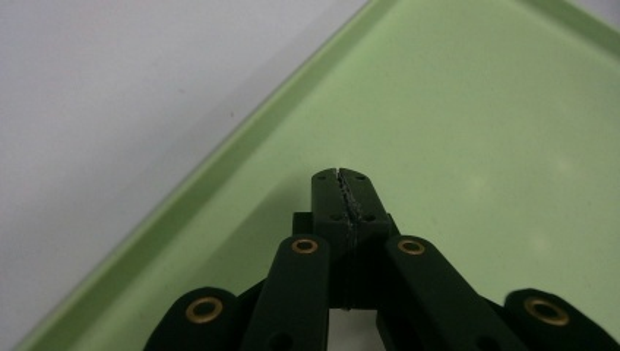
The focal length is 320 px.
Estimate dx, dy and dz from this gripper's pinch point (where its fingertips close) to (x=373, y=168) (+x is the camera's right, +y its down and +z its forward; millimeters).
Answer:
(16, -9, 18)

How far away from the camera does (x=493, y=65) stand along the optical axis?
0.551 feet

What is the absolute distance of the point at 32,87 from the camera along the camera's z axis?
0.121m

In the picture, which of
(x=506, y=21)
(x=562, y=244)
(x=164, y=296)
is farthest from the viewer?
(x=506, y=21)

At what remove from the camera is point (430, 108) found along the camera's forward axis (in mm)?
148

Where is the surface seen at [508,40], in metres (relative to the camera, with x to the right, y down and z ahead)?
(0.114, -0.077, 0.179)

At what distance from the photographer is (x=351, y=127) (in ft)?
0.446

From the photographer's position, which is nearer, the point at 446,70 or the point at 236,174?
the point at 236,174

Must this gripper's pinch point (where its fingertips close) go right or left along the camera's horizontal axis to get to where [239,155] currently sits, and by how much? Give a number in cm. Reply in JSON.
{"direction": "left", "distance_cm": 3.6}

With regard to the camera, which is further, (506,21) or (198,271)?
(506,21)

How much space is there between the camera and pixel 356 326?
0.343 feet

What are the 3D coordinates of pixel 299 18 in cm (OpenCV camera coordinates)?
(-0.5, -8.0, 16.0)

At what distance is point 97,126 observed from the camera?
11.9cm

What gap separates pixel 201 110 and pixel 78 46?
0.060 metres

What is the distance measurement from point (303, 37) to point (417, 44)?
0.060m

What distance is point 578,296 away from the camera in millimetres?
123

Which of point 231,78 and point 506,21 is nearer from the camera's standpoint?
point 231,78

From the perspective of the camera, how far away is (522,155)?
14.6cm

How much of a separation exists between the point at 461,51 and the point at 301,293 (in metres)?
0.164

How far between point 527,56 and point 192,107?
181 millimetres

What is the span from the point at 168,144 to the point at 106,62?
48 millimetres

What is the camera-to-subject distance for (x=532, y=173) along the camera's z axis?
0.143 m

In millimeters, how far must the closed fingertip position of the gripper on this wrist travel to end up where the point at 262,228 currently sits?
30

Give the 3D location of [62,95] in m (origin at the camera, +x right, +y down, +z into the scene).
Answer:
(-0.096, -0.031, 0.122)

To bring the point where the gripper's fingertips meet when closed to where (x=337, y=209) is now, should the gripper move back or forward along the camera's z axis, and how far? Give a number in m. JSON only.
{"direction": "back", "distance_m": 0.034}

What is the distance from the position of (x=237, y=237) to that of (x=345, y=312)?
0.044 m

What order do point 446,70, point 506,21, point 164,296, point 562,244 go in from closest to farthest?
point 164,296, point 562,244, point 446,70, point 506,21
